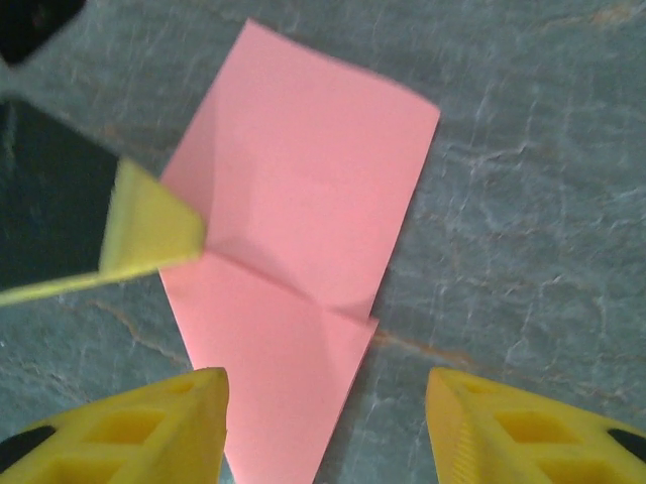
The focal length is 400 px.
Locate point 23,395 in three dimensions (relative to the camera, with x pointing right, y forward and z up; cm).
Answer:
(-16.0, 20.6, -8.3)

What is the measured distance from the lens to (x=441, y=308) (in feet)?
0.54

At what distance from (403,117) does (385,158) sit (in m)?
0.02

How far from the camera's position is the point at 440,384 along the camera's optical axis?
0.08m

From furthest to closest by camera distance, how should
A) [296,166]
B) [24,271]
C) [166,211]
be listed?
[296,166] > [166,211] > [24,271]

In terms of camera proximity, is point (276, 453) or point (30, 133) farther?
point (276, 453)

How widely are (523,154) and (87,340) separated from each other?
232 mm

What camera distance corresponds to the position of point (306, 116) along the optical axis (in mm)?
199

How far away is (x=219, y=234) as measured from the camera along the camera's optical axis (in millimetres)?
188

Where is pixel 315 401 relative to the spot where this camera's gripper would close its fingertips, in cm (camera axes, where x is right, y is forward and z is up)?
(-0.5, 7.0, -3.3)

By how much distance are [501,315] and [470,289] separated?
1.5cm

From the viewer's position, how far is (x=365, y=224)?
0.18 meters

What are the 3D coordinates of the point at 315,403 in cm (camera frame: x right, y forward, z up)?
(-0.5, 16.4, -6.9)

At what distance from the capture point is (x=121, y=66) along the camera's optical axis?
251 millimetres

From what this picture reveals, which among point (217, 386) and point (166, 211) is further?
point (166, 211)

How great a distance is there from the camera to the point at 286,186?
0.621 feet

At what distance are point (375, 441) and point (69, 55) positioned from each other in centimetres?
30.5

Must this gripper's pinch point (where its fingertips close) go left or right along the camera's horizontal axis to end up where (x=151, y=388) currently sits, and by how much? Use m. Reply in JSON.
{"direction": "left", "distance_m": 0.035}

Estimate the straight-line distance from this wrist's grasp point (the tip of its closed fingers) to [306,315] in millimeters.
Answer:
78

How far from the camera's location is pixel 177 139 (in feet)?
0.73

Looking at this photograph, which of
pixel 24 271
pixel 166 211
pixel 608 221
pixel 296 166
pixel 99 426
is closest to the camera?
pixel 99 426

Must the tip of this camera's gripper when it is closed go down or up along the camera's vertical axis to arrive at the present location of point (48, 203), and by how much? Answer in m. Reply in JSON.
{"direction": "up", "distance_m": 0.045}

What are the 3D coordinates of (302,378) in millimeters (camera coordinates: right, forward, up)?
(-10, 165, -59)

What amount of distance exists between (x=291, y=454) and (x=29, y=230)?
12.5 cm

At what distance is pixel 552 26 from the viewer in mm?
182

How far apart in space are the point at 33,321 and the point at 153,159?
11.2 cm

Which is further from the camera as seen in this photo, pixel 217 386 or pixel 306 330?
pixel 306 330
